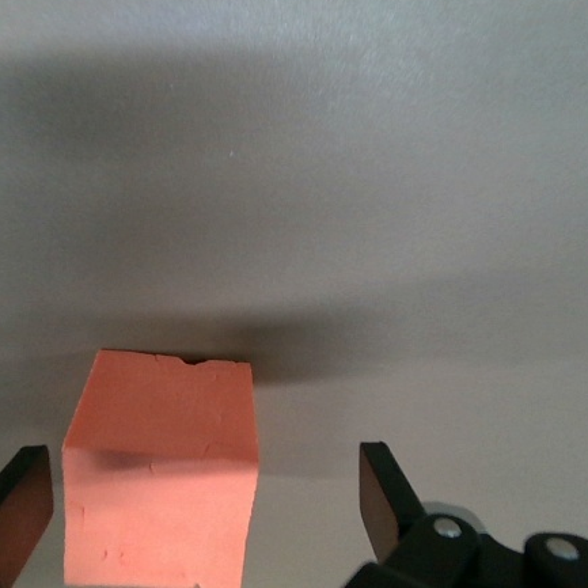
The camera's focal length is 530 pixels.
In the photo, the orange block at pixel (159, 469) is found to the left of the gripper.
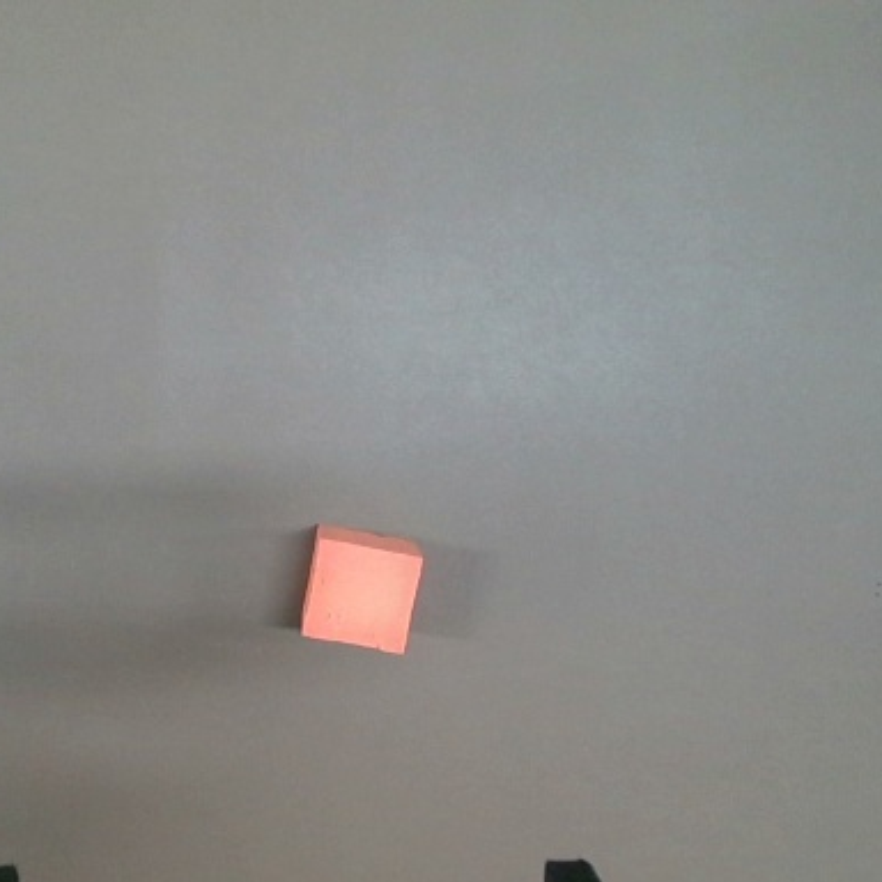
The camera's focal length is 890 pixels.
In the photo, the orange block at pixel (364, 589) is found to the right of the gripper.
